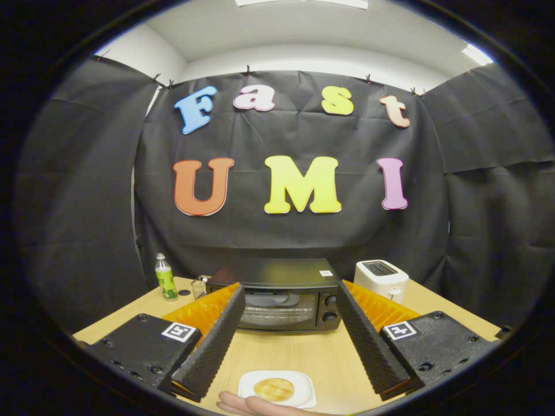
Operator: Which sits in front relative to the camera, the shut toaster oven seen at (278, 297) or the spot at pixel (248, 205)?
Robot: shut toaster oven seen at (278, 297)
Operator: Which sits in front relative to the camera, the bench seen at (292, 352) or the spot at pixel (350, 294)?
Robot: spot at pixel (350, 294)
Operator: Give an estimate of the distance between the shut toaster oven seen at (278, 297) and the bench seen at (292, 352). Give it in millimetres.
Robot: 183
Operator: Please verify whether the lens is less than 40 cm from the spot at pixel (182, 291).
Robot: No
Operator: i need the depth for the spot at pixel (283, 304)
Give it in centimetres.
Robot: 38.3
